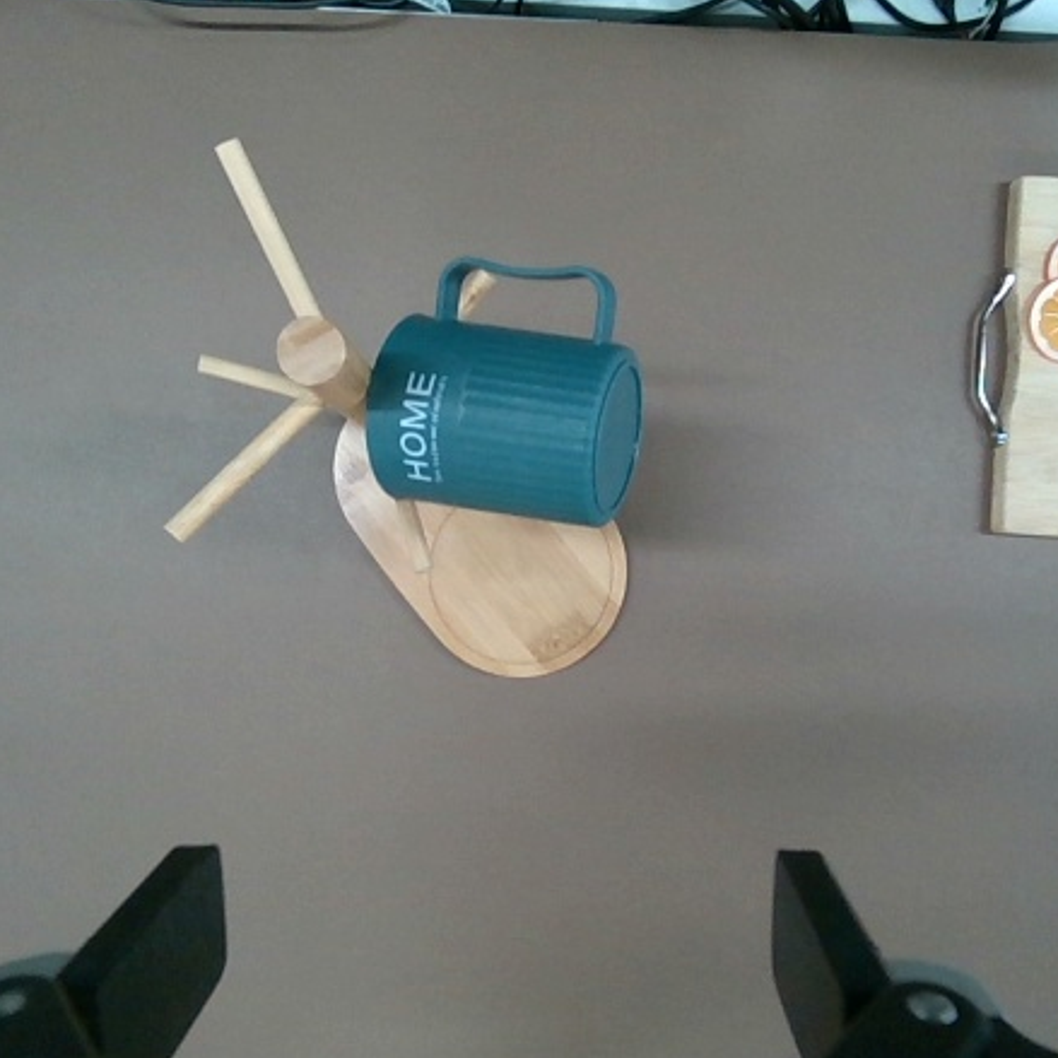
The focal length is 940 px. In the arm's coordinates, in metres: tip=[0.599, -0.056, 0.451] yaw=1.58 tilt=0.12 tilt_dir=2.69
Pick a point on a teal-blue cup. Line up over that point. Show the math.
Teal-blue cup: pixel (497, 420)
Spot straight below the gripper: (507, 660)
Offset right in the picture ≈ -0.001 m
Offset up in the picture ≈ 0.117 m
Picture right, in the arm's axes = (cos(yaw), sin(yaw)) = (cos(1.58), sin(1.58)) = (-0.009, 1.000)
Picture up, in the arm's axes = (-sin(yaw), cos(yaw)) = (-1.000, -0.009)
Move = offset right · picture right + offset up · picture up = -0.001 · (-0.009, 1.000) + 0.117 · (-1.000, -0.009) = (-0.117, -0.002) m
Goal = tip + move = (0.599, -0.056) + (-0.117, -0.002) = (0.482, -0.058) m
Distance to move = √((-0.117)² + (-0.002)²) = 0.117 m
Already lined up (within 0.02 m)? 0.117 ≥ 0.02, so no
